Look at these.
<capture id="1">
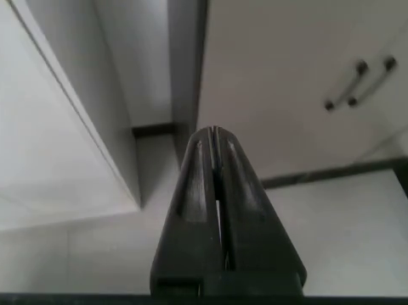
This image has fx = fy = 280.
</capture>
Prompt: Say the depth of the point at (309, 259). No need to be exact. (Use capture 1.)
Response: around 88 cm

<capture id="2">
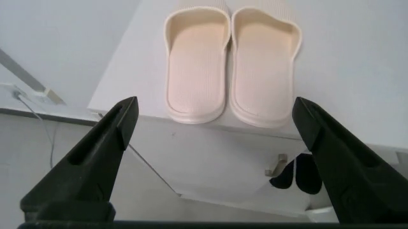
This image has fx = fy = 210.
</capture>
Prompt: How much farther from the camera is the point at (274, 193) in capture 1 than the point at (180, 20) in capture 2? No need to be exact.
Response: 64 cm

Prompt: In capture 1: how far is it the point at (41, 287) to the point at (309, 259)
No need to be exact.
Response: around 80 cm

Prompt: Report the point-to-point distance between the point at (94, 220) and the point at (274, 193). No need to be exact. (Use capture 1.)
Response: around 60 cm

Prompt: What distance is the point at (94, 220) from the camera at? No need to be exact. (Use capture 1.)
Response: around 86 cm

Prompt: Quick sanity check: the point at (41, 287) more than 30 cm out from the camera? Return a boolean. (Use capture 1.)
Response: true

